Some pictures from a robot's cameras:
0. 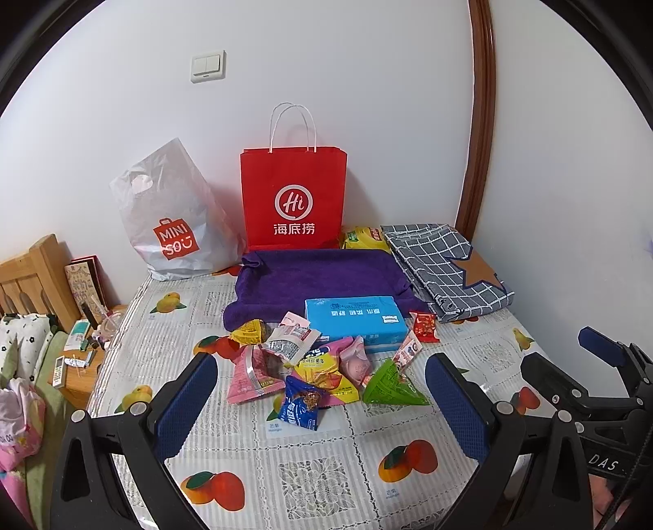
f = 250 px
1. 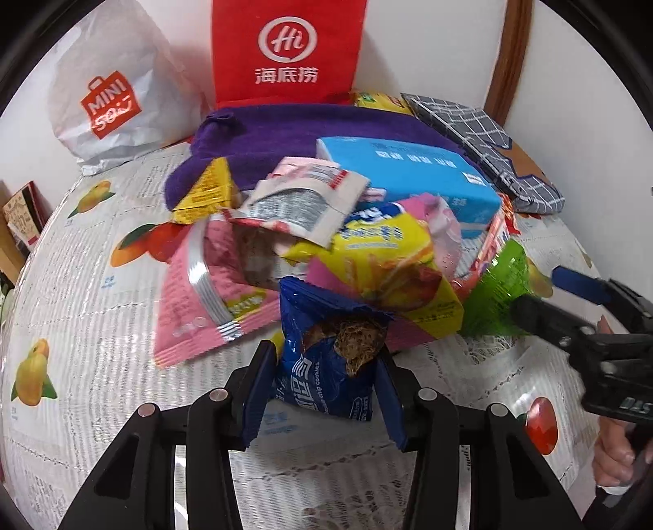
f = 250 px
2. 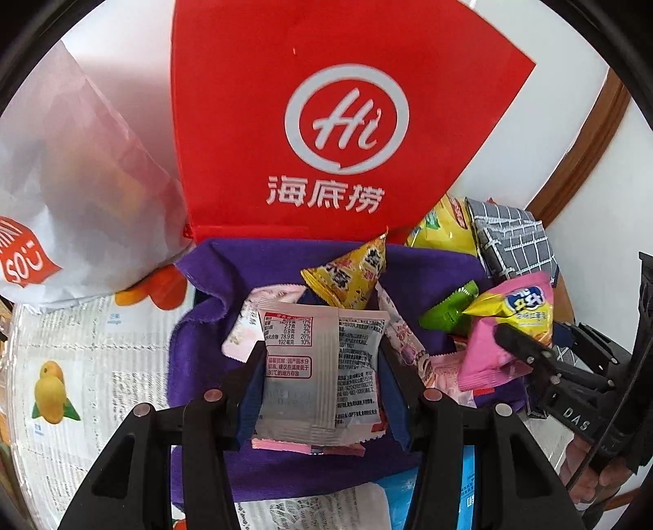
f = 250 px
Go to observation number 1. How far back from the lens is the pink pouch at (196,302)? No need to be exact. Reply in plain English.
11 centimetres from the camera.
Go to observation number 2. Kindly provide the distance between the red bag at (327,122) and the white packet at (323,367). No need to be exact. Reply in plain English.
My estimate is 14 centimetres.
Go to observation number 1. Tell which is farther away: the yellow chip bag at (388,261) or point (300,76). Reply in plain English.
The farther one is point (300,76).
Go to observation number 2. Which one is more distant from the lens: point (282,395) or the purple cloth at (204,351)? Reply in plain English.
The purple cloth at (204,351) is deeper.
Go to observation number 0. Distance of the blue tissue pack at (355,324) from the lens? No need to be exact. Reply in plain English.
That's 37 centimetres.
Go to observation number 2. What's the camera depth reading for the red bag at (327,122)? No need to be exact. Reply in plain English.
It's roughly 14 centimetres from the lens.
